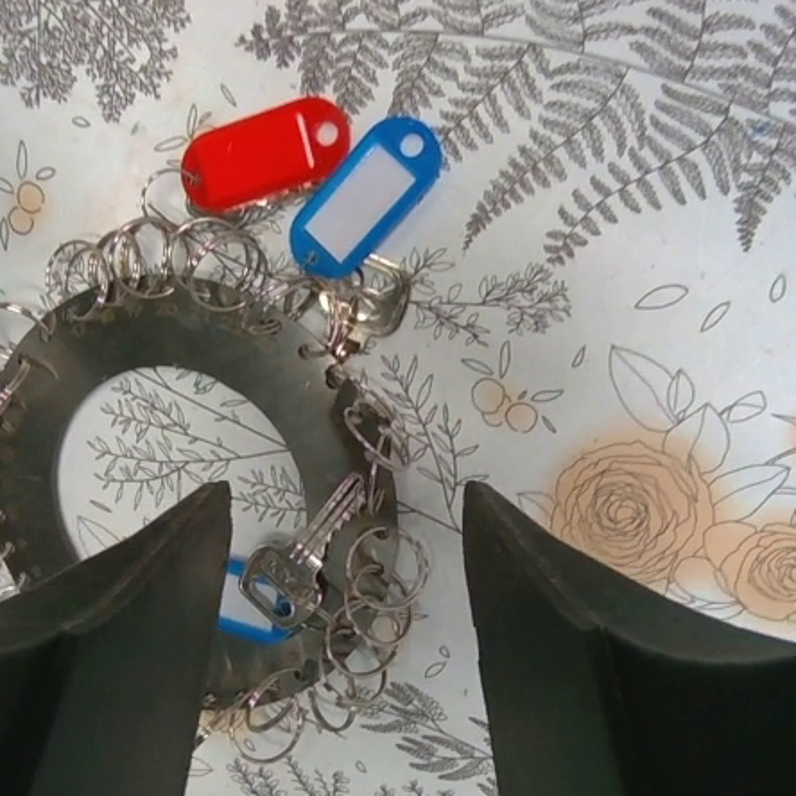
If tape were laid horizontally from the left edge of the picture, which would it reach using less tape, the blue-tagged key at (391, 167) or the blue tag at (268, 633)?
a) the blue-tagged key
b) the blue tag
b) the blue tag
To tow the blue-tagged key at (391, 167) over to the red tag at (271, 153), which way should the robot drag it, left or right?
a) right
b) left
b) left
